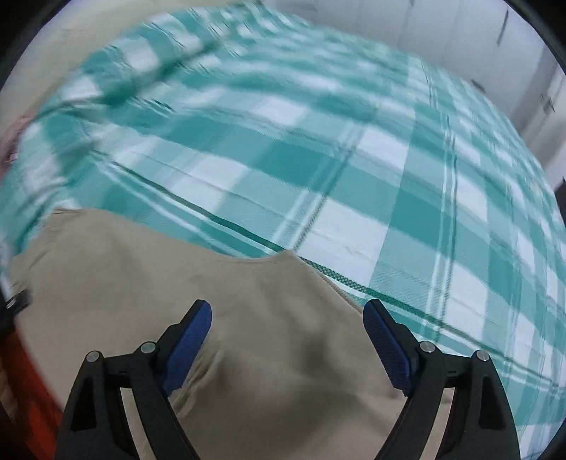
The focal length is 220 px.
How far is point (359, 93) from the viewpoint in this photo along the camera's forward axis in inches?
13.39

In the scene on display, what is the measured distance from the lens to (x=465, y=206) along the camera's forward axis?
0.737ft

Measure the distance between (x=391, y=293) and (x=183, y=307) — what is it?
0.589 ft

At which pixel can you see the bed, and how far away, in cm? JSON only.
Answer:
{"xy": [354, 170], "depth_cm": 23.8}

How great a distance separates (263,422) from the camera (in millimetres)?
117

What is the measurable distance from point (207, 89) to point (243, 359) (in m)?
0.45

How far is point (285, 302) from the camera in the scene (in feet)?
0.52

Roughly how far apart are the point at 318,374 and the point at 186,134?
13.16 inches

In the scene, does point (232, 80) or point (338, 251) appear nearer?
point (338, 251)

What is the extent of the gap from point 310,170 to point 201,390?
23.9cm

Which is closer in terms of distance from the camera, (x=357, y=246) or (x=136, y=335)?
(x=136, y=335)

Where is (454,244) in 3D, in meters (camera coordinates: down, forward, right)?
(0.001, 0.198, 0.197)

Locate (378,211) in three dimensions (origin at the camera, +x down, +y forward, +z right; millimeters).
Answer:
(-33, 214, 98)

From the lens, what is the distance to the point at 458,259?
0.623ft

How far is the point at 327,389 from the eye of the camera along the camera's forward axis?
131mm

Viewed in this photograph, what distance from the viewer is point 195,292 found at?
0.16 m

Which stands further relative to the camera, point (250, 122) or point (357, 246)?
point (250, 122)

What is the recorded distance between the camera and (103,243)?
0.17 metres

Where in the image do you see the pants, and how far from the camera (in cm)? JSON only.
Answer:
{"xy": [149, 283], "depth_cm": 16.0}
